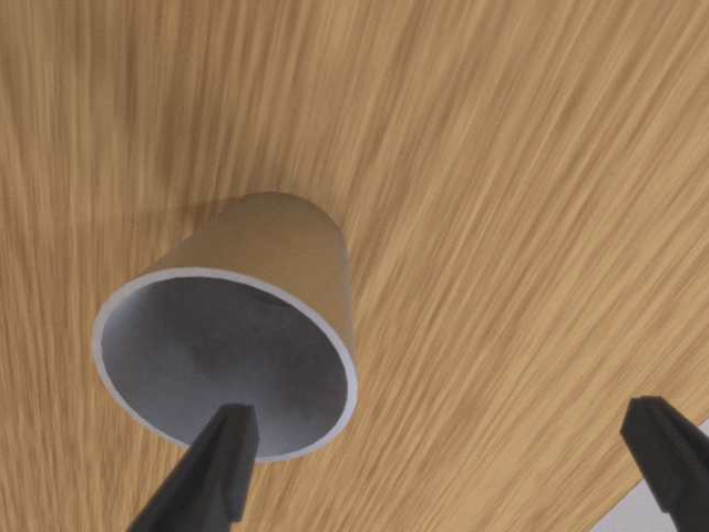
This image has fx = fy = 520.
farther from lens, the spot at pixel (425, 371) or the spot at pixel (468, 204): spot at pixel (425, 371)
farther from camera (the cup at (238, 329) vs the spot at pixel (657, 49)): cup at (238, 329)
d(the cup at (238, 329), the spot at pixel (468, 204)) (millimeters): 112
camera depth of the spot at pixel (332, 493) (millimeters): 329
